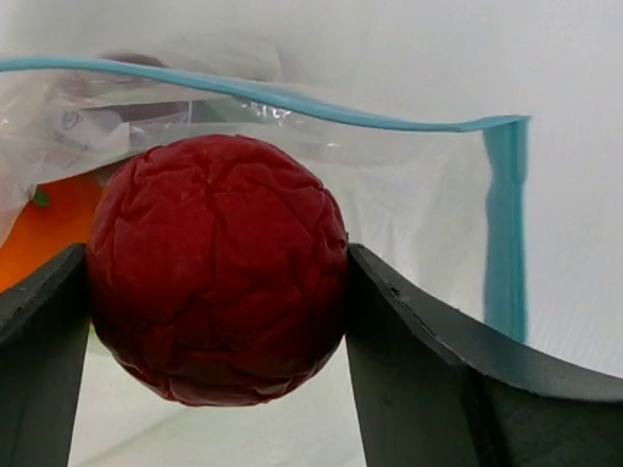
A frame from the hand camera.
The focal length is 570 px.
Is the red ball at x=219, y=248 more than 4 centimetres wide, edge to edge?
yes
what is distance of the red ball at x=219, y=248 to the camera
approx. 11.1 centimetres
